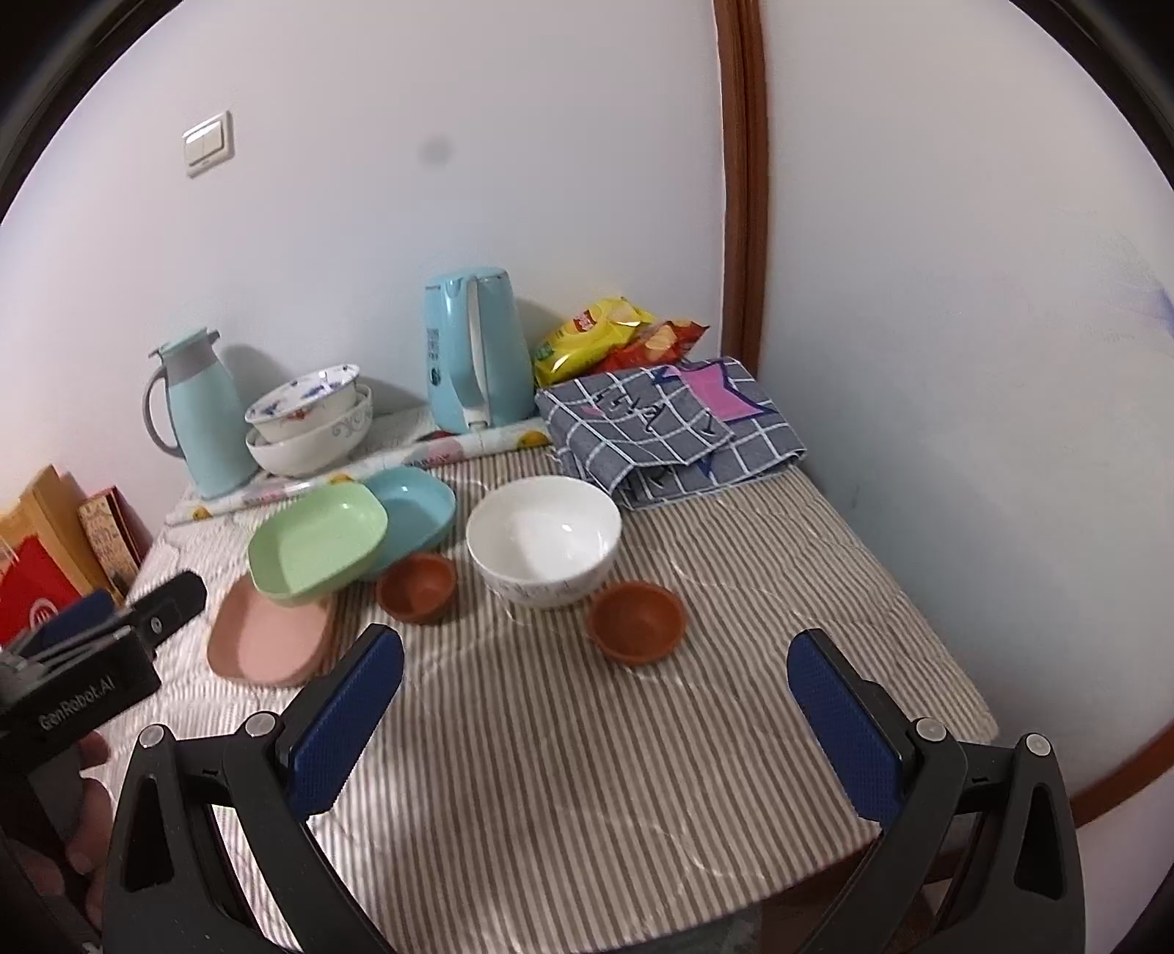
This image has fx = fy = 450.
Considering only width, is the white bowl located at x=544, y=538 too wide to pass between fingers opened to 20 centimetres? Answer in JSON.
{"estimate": false}
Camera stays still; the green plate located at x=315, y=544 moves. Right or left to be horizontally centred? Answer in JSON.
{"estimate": "right"}
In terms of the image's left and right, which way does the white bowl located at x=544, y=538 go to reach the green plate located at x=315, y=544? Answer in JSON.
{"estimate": "left"}
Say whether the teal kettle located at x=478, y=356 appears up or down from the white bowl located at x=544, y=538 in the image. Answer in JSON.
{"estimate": "up"}
